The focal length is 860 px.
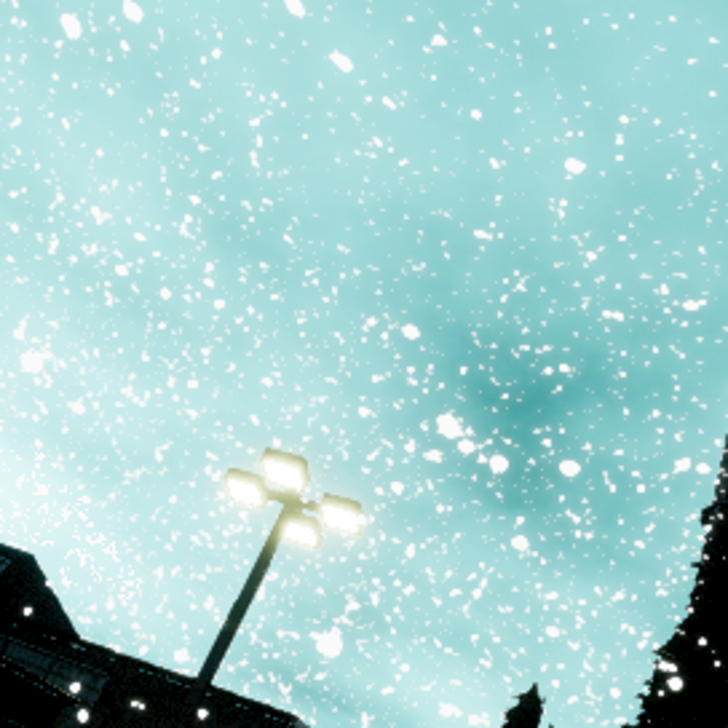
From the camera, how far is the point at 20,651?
17722 millimetres

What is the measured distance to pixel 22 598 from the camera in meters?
22.7

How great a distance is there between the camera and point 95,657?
684 inches

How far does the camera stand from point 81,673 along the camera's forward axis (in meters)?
17.3
